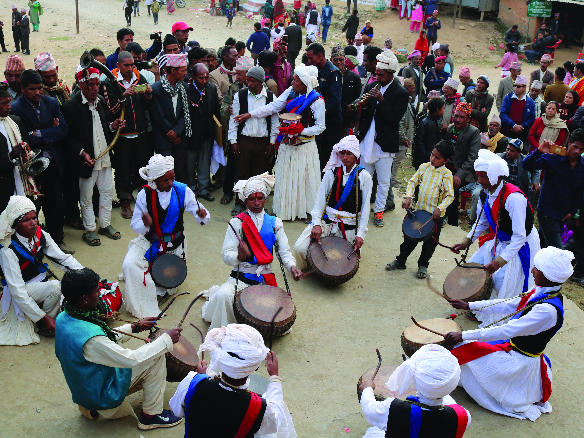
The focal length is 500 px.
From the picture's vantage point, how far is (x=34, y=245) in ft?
15.1

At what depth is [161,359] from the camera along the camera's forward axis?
3720mm

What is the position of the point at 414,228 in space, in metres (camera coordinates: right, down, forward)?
(1.45, 0.11, 5.91)

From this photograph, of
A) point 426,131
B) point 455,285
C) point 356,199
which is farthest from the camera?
point 426,131

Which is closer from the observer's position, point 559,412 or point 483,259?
point 559,412

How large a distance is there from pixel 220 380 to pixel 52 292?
2.52m

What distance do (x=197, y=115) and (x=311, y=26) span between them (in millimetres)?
14675

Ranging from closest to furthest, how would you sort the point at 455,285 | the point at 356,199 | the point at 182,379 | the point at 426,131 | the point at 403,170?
the point at 182,379
the point at 455,285
the point at 356,199
the point at 426,131
the point at 403,170

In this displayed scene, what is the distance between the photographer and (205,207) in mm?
7336

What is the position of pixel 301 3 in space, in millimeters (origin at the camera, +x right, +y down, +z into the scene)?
(535, -11733, 27495)

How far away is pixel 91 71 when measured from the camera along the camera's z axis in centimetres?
619

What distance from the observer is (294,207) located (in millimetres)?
7512

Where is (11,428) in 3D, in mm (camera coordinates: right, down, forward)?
(-2035, 1523, 3693)

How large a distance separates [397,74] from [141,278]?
48.9 ft

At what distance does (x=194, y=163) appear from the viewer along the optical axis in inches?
304

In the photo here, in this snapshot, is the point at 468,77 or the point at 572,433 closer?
the point at 572,433

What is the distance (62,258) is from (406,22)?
23089 mm

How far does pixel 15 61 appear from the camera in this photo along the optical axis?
594cm

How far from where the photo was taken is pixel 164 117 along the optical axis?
7152mm

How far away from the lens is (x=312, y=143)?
741cm

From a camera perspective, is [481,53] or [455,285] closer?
[455,285]

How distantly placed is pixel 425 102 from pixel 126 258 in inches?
343

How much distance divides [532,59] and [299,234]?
17.5 m
